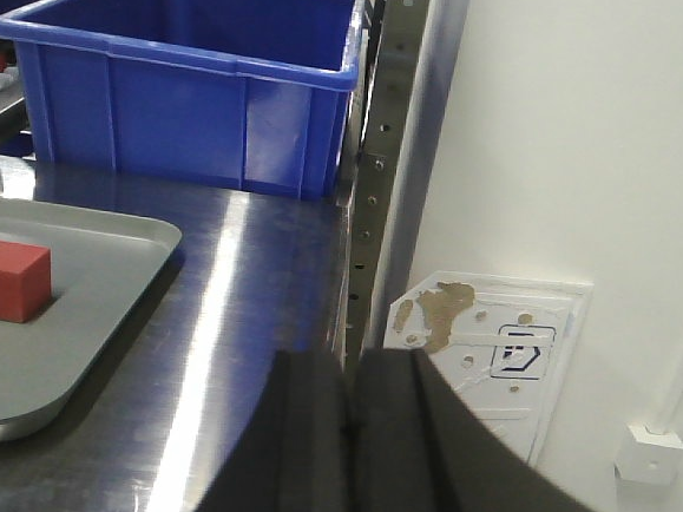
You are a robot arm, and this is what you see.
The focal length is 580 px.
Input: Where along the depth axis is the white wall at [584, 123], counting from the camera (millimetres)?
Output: 788 millimetres
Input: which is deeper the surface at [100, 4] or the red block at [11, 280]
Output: the surface at [100, 4]
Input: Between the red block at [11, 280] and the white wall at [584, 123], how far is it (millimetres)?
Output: 714 millimetres
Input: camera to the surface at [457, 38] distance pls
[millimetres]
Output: 756 millimetres
